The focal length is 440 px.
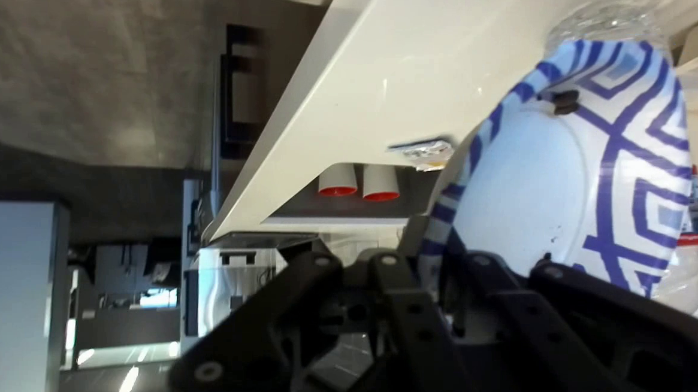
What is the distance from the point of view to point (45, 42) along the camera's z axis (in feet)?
5.617

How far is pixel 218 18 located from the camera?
5.288ft

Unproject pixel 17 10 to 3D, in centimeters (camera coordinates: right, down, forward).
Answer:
(-115.3, -64.7, 150.8)

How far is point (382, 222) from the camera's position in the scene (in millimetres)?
1177

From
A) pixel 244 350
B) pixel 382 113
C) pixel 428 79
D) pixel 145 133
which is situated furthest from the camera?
pixel 145 133

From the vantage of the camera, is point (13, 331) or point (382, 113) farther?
point (13, 331)

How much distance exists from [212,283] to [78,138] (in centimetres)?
134.2

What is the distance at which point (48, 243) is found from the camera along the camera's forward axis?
365.5 centimetres

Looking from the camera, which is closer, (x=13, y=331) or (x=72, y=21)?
(x=72, y=21)

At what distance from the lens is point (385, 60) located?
11.69 inches

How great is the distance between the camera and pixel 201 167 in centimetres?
349.3

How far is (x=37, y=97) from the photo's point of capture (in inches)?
85.03

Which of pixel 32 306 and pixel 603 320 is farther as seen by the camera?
pixel 32 306

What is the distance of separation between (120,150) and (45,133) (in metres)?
0.458

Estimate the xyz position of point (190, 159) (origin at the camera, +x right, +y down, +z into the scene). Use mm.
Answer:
(-1198, -277, 3304)

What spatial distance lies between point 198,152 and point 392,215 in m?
2.353

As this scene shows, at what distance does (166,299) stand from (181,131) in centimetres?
278.7

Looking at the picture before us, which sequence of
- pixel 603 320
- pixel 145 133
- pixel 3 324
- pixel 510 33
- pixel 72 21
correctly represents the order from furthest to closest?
pixel 3 324
pixel 145 133
pixel 72 21
pixel 510 33
pixel 603 320

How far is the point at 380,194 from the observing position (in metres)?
1.074

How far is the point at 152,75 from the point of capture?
6.630 ft

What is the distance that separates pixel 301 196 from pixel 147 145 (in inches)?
87.77

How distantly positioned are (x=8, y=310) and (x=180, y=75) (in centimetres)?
283.3

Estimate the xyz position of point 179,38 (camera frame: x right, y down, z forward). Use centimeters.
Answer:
(-67.5, -62.7, 173.4)
